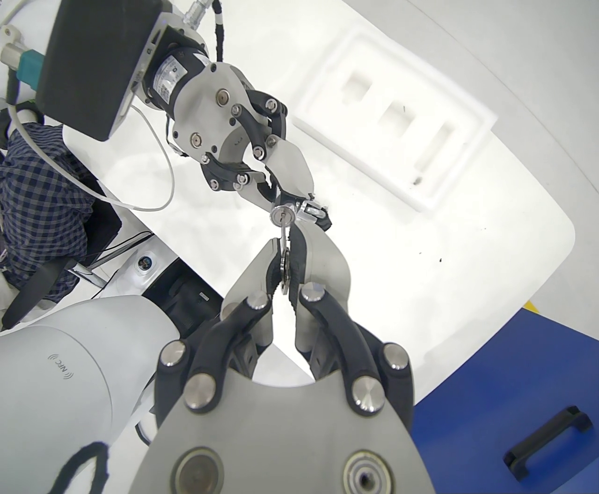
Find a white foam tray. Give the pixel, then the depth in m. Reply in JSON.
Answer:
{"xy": [398, 126], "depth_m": 0.389}

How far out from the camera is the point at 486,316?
0.43 metres

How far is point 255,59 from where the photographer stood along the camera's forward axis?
0.42 meters

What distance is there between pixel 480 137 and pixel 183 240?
0.60 m

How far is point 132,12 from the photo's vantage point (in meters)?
0.07

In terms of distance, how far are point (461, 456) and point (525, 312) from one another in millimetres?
346

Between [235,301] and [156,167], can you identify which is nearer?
[235,301]

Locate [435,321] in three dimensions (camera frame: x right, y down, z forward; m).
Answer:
(0.293, 0.171, 0.442)

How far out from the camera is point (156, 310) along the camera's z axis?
45.5 cm

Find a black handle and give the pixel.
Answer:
(545,441)

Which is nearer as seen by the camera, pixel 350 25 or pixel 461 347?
pixel 350 25

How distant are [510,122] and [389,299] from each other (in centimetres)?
113.1

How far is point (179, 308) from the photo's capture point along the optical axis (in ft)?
2.67

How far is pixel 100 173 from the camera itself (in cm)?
46.6

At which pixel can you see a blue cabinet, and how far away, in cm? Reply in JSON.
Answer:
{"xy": [514, 398], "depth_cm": 36.3}

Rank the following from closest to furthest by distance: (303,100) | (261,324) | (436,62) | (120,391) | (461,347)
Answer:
(261,324), (120,391), (303,100), (461,347), (436,62)

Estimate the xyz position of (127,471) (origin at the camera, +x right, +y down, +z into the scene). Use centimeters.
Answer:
(-109.6, 155.7, 131.1)

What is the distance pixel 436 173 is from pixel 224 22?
1.649 ft

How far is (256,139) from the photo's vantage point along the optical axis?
0.16 meters

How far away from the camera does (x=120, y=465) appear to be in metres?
1.30
